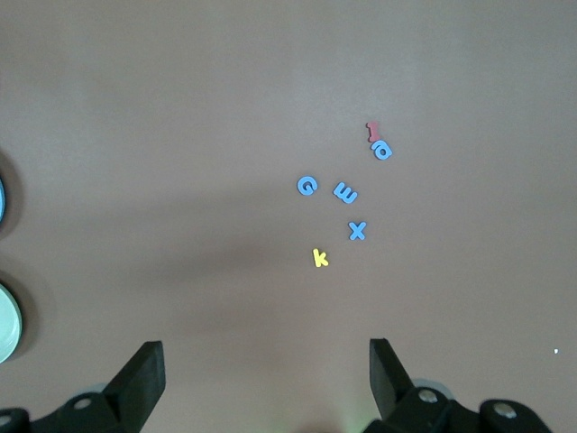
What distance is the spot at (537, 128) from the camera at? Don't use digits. Fifty-seven centimetres.
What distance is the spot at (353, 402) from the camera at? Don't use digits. Sixty-nine centimetres.
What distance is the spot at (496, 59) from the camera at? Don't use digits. Fifty-five centimetres.
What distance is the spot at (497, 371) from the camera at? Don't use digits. Sixty-seven centimetres.
